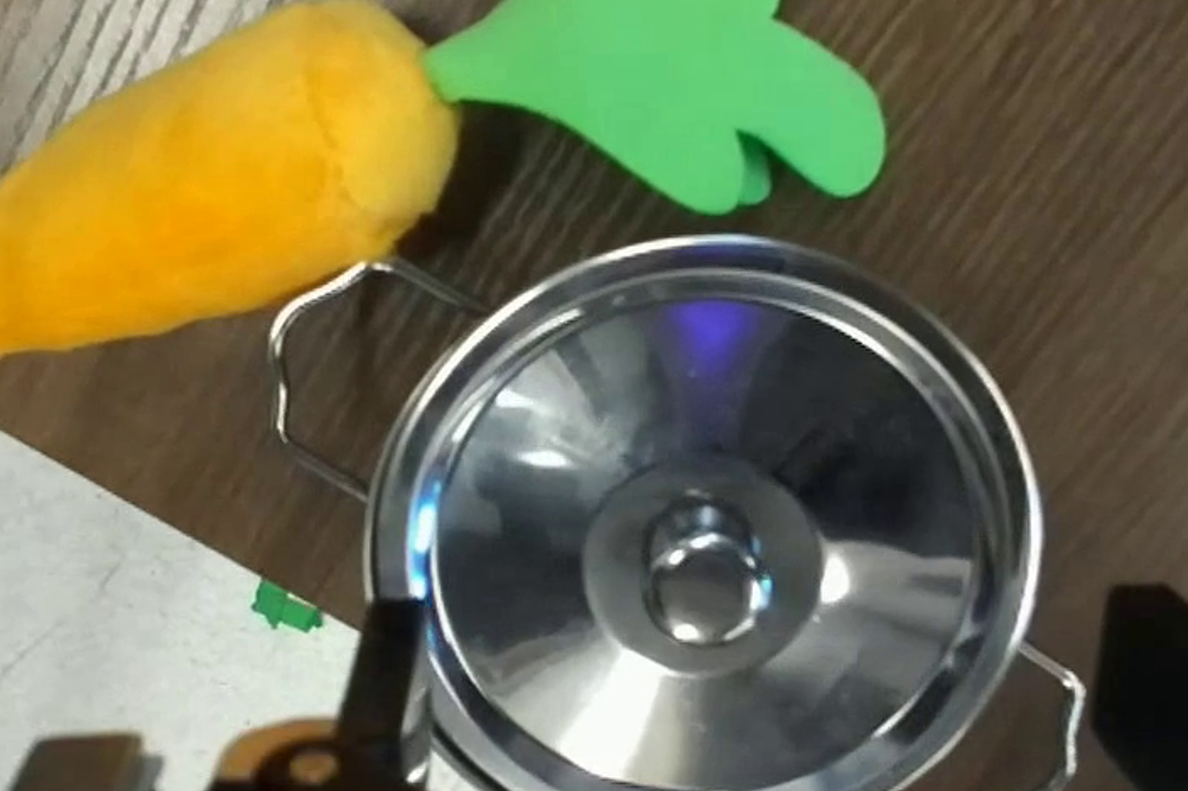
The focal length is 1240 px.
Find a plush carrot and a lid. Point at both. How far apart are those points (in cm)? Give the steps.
Plush carrot: at (154, 198), depth ≈ 17.3 cm
Lid: at (544, 569), depth ≈ 19.3 cm
Difference across the image ≈ 7.6 cm
Depth difference = 19.3 − 17.3 = 2.0 cm
Distance = √(difference across the image² + depth difference²) = √(7.6² + 2.0²) = 7.9 cm
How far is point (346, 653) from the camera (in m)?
1.010
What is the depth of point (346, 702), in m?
0.127
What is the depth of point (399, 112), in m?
0.172
